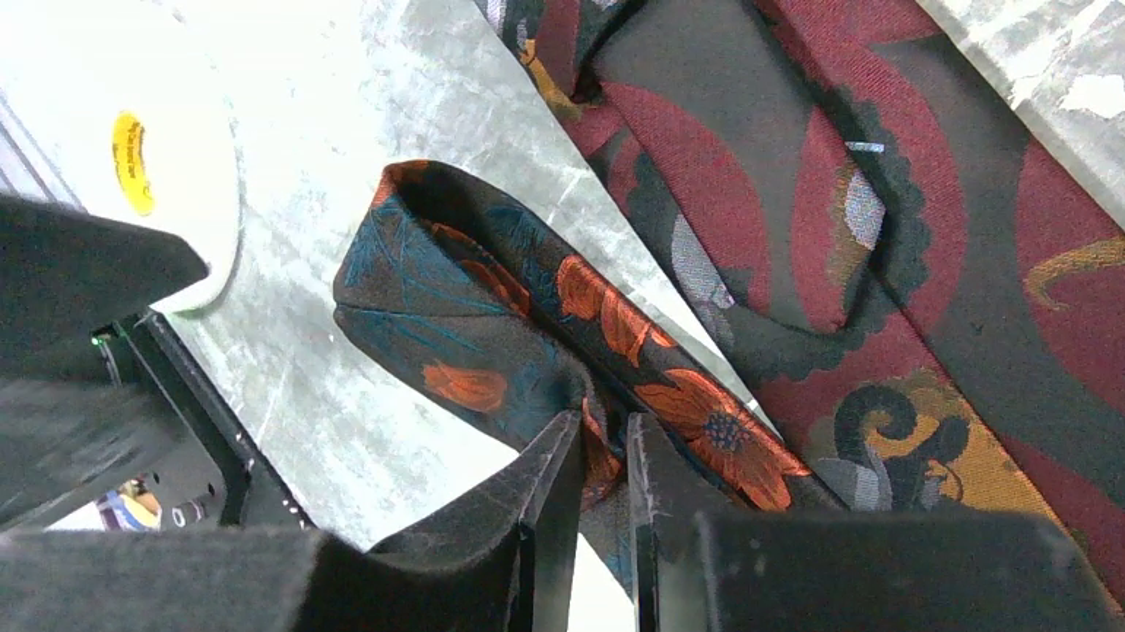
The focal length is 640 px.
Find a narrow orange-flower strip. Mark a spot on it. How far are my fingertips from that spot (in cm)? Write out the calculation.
Where the fingertips would meet: at (606, 427), depth ≈ 14.9 cm
Narrow orange-flower strip: at (737, 448), depth ≈ 13.5 cm
Ahead = object depth - fingertip depth = 13.5 - 14.9 = -1.4 cm
Right of the fingertips ≈ 2.8 cm
Down from the fingertips ≈ 0.3 cm
Straight-line distance = sqrt(ahead^2 + right^2 + down^2) = sqrt((-1.4)^2 + 2.8^2 + 0.3^2) = 3.1 cm
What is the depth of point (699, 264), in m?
0.13
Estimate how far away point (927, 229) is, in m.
0.11
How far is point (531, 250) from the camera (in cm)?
15.8
